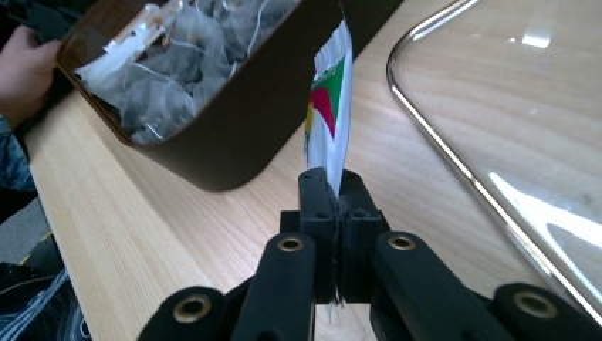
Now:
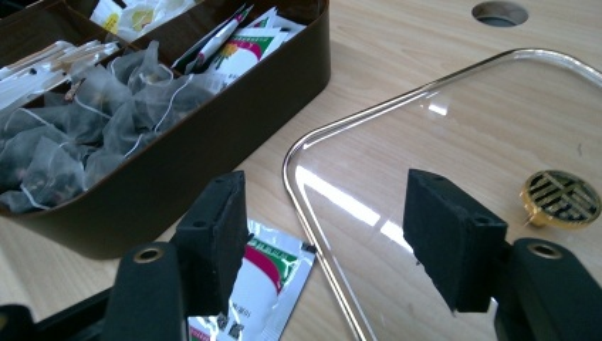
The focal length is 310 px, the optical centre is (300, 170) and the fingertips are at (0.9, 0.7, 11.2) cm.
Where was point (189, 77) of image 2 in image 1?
out of view
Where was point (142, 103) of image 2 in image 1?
[230, 30]
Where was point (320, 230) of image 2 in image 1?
[444, 130]
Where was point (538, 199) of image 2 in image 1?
out of view
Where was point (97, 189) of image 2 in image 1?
[207, 110]
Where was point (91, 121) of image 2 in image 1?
[189, 57]
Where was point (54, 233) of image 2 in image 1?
[176, 166]
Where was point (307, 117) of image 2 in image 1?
[405, 15]
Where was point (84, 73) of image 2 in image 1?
[174, 19]
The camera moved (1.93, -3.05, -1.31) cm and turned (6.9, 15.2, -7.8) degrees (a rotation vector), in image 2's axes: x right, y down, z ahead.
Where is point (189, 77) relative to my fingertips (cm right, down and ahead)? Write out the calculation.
In image 1: out of view, so can't triangulate
Depth by eye: about 19.8 cm
Right of the camera = (x - centre x) * depth / focal length = (189 - 300) * 19.8 / 310 = -7.1 cm
Down from the camera = (y - centre y) * depth / focal length = (77 - 170) * 19.8 / 310 = -5.9 cm
Offset = (right, down, depth) - fingertips = (-7.1, -5.9, 19.8) - (0.9, 0.7, 11.2) = (-8.0, -6.6, 8.6) cm
Between the fingers? no
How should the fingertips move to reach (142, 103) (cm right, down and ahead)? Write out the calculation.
In image 1: (230, 30)
Lens distortion: small
Corrected for the turn = (230, 30) rotated by (-6.9, -15.2, 7.8) degrees = (161, 48)
Disparity in y = 48 - 103 = -55 px
Pixels from centre = 48 - 170 = -122 px
Depth = (focal length * move down - pixels from centre * move ahead) / disparity = (310 * (-3.05) - (-122) * (-1.31)) / (-55) = (-945.5 - 159.82) / (-55) = -1105.32 / (-55) = 20.1 cm
Right of the camera = (x - centre x) * depth / focal length = (142 - 300) * 20.1 / 310 = -10.2 cm
Down from the camera = (y - centre y) * depth / focal length = (103 - 170) * 20.1 / 310 = -4.3 cm
Offset = (right, down, depth) - fingertips = (-10.2, -4.3, 20.1) - (0.9, 0.7, 11.2) = (-11.1, -5.0, 8.9) cm
Between the fingers? no
